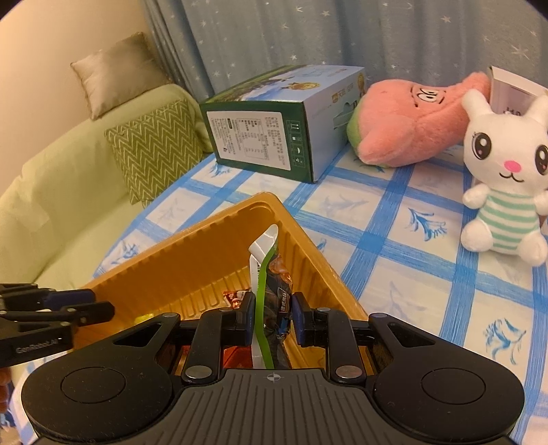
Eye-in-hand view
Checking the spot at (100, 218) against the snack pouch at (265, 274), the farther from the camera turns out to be the spot at (100, 218).
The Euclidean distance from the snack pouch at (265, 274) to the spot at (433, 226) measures 249 millimetres.
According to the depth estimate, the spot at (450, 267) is 230 millimetres from the camera.
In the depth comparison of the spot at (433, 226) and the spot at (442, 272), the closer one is the spot at (442, 272).
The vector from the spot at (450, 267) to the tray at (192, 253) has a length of 280 millimetres.
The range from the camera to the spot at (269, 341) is 120 millimetres.
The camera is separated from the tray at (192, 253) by 259 millimetres.
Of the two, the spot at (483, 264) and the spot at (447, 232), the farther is the spot at (447, 232).
